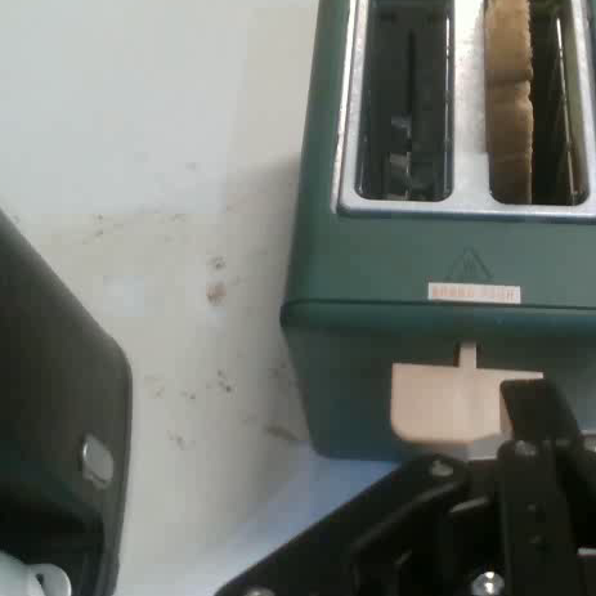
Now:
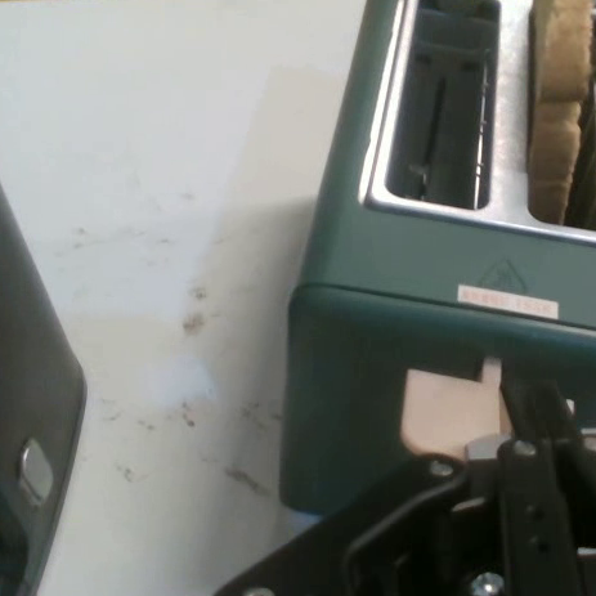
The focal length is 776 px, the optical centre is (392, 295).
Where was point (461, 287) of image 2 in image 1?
[430, 285]
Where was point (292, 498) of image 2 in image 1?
[324, 451]
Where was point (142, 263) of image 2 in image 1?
[160, 241]
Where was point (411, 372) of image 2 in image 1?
[395, 366]
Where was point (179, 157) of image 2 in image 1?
[177, 126]
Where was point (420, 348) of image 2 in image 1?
[402, 342]
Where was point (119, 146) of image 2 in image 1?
[119, 123]
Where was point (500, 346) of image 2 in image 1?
[471, 334]
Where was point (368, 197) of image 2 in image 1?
[340, 204]
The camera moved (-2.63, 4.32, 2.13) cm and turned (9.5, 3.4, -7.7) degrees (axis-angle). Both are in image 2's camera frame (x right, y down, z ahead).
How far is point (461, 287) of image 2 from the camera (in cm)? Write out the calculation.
In image 1: (430, 285)
Lens distortion: small
Without the rotation = (430, 285) rotated by (-9.5, -3.4, 7.7) degrees = (376, 416)
Shift in y = 416 − 287 = 129 px
Pixels from centre = 416 − 295 = 121 px
Depth = (focal length × move down − pixels from centre × move ahead) ÷ shift = (776 × 4.32 − 121 × 2.13) ÷ 129 = (3352.32 − 257.73) ÷ 129 = 3094.59 ÷ 129 = 24.0 cm
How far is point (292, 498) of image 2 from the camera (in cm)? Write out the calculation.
In image 1: (324, 451)
Lens distortion: small
Without the rotation = (324, 451) rotated by (-9.5, -3.4, 7.7) degrees = (242, 578)
Shift in y = 578 − 498 = 80 px
Pixels from centre = 578 − 295 = 283 px
Depth = (focal length × move down − pixels from centre × move ahead) ÷ shift = (776 × 4.32 − 283 × 2.13) ÷ 80 = (3352.32 − 602.79) ÷ 80 = 2749.53 ÷ 80 = 34.4 cm
